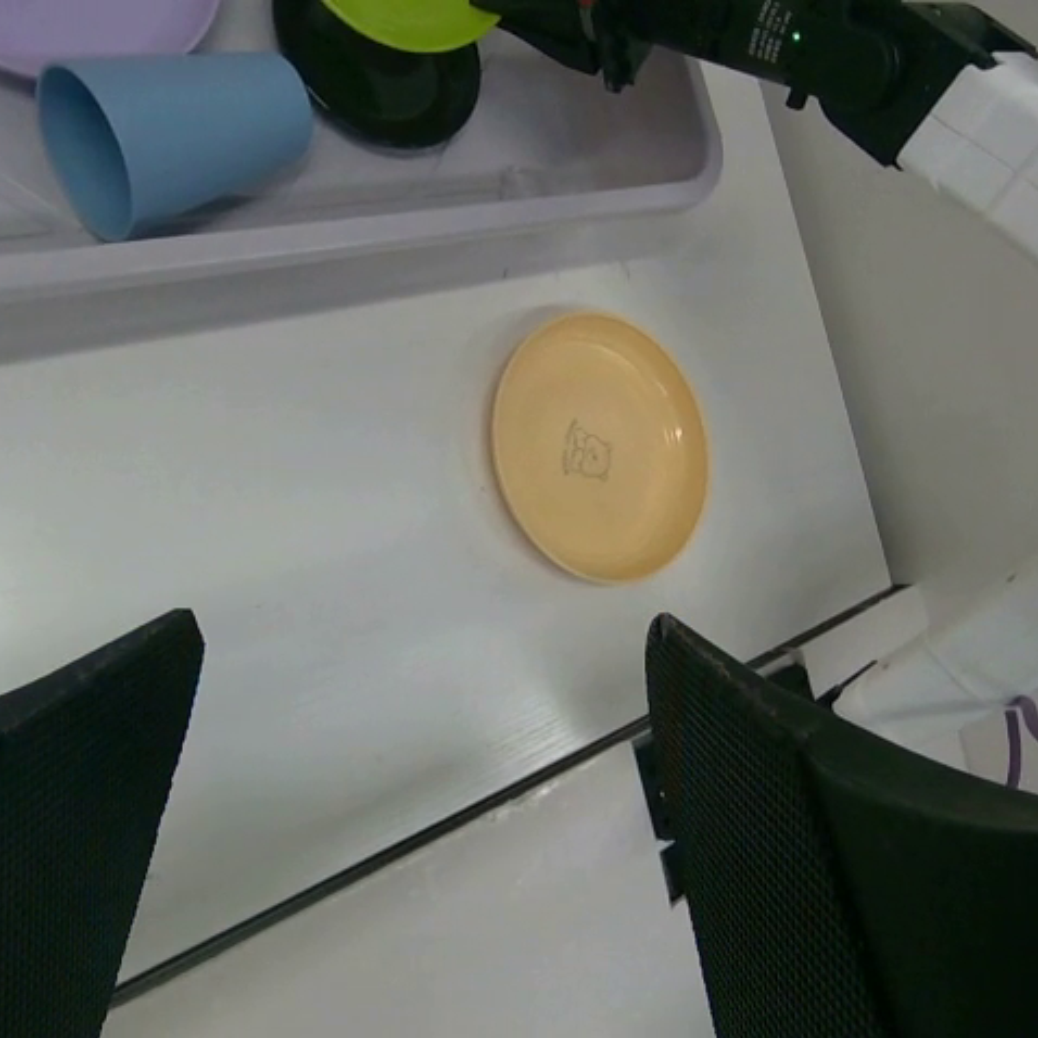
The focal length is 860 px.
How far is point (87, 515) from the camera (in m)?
0.457
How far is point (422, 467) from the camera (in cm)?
56.4
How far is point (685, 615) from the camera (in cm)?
66.8
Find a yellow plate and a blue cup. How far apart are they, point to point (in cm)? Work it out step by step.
Yellow plate: pixel (598, 444), depth ≈ 63.8 cm
Blue cup: pixel (155, 140), depth ≈ 41.8 cm
Difference across the image ≈ 28.6 cm
Depth difference = 63.8 − 41.8 = 22.0 cm
Total distance = √(difference across the image² + depth difference²) = √(28.6² + 22.0²) = 36.1 cm
